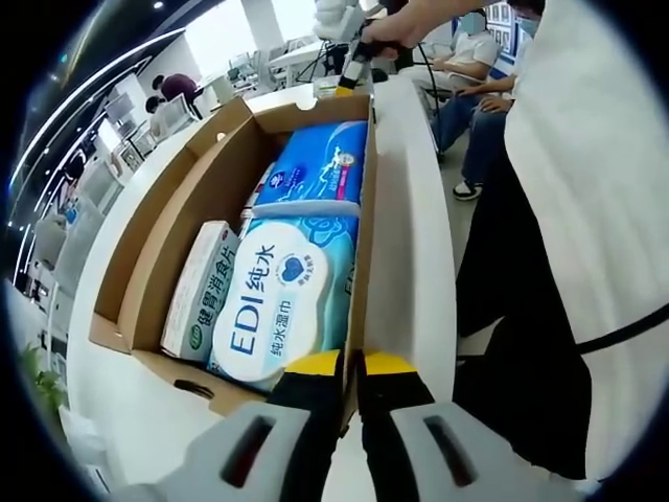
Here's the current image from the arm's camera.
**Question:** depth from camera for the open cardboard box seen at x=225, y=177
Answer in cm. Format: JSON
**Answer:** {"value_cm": 19.7}

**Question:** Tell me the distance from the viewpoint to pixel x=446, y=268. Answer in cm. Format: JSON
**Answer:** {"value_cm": 18.7}

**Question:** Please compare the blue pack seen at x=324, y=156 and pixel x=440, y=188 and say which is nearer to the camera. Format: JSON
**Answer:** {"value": "blue pack seen at x=324, y=156"}

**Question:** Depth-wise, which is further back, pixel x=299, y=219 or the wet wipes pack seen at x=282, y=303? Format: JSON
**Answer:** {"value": "pixel x=299, y=219"}

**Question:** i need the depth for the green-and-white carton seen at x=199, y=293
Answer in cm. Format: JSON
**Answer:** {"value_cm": 13.8}

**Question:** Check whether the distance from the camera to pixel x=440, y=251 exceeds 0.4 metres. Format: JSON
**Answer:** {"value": false}

